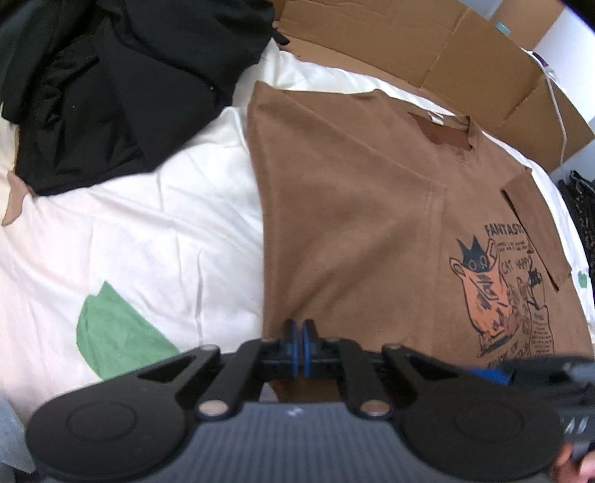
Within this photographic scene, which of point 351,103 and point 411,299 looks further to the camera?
point 351,103

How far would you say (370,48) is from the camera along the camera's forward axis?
1.173ft

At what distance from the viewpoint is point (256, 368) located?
8.6 centimetres

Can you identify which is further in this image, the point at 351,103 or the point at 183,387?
the point at 351,103

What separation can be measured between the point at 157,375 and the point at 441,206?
0.820 feet

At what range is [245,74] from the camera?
194 mm

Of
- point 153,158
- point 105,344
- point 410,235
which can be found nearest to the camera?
point 105,344

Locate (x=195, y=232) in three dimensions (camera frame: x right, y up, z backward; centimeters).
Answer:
(-5.7, 1.7, -15.0)

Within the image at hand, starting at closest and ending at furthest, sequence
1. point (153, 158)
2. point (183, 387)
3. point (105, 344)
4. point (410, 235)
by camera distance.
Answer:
point (183, 387) < point (105, 344) < point (153, 158) < point (410, 235)

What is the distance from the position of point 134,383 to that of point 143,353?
0.064 meters

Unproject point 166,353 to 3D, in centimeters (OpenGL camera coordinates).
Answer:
(-6.4, -4.5, -12.2)

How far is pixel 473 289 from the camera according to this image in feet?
0.654

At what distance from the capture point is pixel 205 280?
143mm

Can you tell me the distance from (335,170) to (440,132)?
20.7 centimetres

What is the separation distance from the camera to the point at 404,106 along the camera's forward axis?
0.284 metres

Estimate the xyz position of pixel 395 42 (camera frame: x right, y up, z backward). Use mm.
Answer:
(173, 377, -335)

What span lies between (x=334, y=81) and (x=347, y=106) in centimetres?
5.7

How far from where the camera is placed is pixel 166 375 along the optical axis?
0.076m

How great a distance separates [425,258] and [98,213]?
229 mm

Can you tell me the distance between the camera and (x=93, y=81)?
5.05 inches

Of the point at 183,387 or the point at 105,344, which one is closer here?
the point at 183,387

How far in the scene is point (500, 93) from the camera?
339 millimetres

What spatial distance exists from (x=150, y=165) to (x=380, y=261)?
0.543 ft
